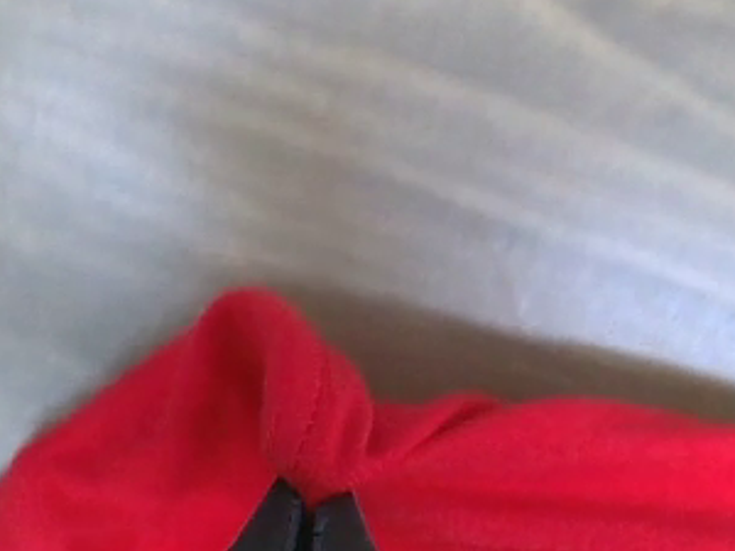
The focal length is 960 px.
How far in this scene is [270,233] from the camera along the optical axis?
208 mm

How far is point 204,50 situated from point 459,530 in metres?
0.116

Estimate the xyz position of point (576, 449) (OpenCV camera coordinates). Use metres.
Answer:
(0.046, 0.039, 0.210)

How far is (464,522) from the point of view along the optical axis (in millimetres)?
210

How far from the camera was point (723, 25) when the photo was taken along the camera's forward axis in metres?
0.214

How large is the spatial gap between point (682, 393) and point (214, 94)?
12.6cm

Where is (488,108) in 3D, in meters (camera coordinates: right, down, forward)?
(0.026, -0.035, 0.210)

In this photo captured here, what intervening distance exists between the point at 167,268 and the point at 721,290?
12.5 centimetres

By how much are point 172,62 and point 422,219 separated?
0.202 ft

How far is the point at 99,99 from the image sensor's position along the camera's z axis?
0.656 feet

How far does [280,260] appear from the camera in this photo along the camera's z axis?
0.209 metres

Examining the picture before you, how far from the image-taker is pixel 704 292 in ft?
0.727

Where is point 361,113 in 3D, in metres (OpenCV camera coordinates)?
(-0.001, -0.034, 0.207)

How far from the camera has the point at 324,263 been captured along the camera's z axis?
0.210 m

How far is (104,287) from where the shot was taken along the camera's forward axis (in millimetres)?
205

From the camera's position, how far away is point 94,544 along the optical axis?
0.196 m

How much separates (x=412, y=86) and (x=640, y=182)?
55 millimetres

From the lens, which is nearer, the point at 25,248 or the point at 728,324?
the point at 25,248

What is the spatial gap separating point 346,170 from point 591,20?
0.200 feet
